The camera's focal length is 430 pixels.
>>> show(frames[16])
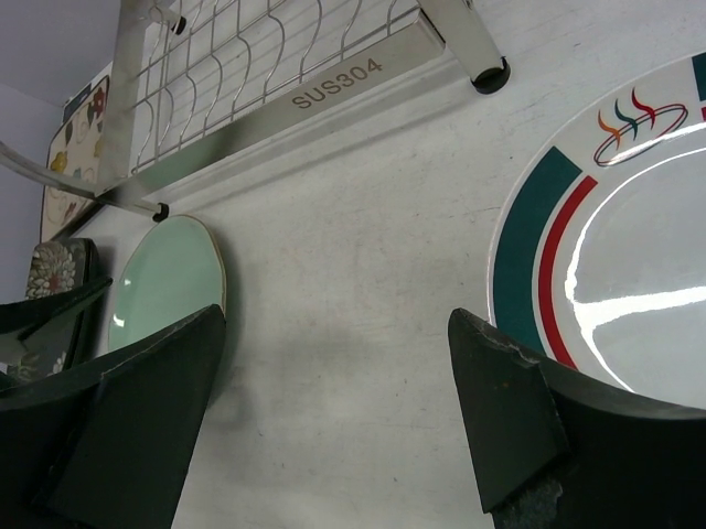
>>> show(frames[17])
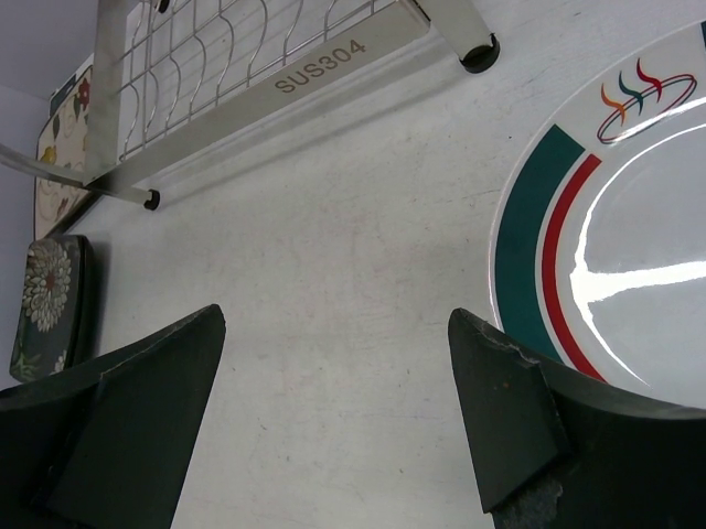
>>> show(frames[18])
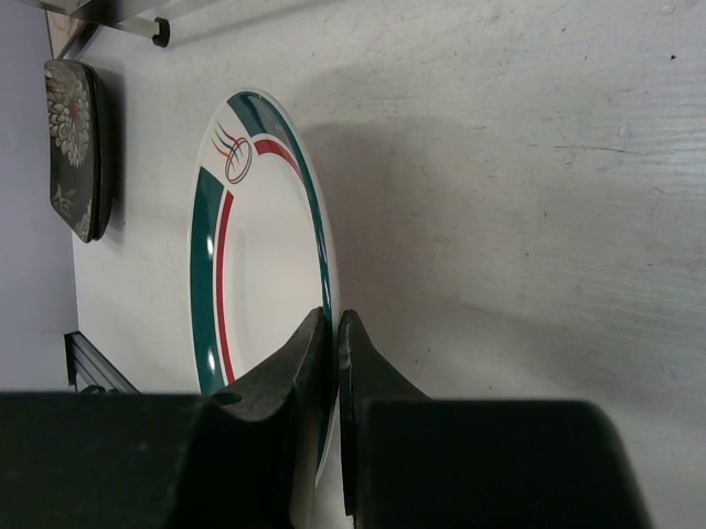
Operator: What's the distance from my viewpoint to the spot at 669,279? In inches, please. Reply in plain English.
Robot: Close to 6 in.
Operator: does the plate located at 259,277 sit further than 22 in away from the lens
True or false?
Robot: False
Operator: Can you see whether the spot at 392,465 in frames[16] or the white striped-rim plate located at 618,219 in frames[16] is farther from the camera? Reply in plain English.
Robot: I'd go with the spot at 392,465 in frames[16].
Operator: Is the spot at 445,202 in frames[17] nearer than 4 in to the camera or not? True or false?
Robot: False
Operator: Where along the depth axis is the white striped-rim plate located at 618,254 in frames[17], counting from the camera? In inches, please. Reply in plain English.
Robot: Somewhere near 8 in.
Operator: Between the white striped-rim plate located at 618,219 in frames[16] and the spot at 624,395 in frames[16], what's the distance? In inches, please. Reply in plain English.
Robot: About 6 in, straight-line.
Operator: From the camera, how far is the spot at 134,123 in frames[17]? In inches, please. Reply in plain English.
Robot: 21 in from the camera.
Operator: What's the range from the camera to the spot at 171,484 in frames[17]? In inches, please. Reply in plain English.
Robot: Depth: 4 in.
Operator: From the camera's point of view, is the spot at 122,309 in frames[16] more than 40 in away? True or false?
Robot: False
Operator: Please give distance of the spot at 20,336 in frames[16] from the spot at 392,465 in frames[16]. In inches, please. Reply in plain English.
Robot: Estimated: 9 in.
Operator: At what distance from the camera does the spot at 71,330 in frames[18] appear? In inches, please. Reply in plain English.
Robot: About 30 in from the camera.
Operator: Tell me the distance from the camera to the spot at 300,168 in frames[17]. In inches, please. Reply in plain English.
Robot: That's 14 in.
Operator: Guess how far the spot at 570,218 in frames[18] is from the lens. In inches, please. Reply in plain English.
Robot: The spot at 570,218 in frames[18] sits about 6 in away.
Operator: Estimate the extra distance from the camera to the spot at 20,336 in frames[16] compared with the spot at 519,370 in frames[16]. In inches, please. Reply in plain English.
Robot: Something like 5 in.
